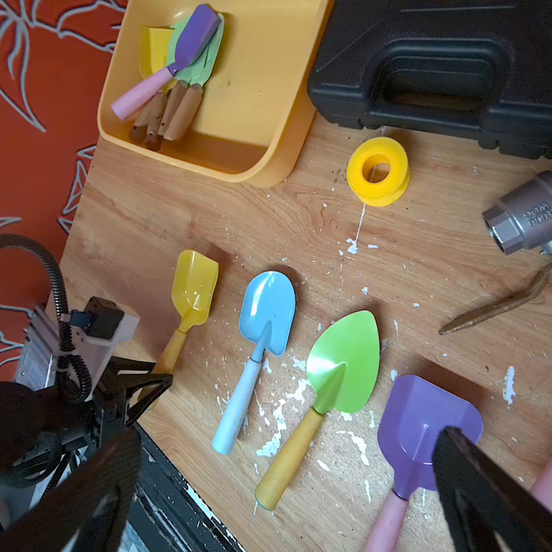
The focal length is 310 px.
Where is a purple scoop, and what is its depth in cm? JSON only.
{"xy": [409, 416], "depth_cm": 27.8}
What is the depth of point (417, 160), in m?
0.309
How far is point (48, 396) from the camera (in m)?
0.297
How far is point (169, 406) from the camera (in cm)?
44.0
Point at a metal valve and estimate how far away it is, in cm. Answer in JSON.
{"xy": [538, 215], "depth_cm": 22.2}
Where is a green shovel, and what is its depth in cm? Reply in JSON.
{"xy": [342, 364], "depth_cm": 31.9}
